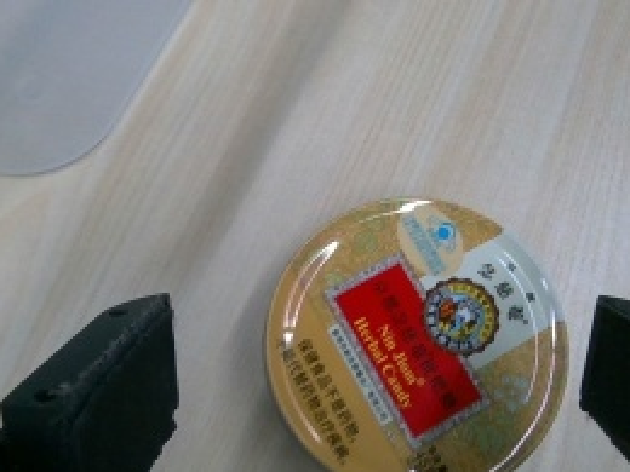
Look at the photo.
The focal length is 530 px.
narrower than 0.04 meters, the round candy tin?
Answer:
No.
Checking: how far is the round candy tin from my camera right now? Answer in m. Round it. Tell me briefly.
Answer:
About 0.12 meters.
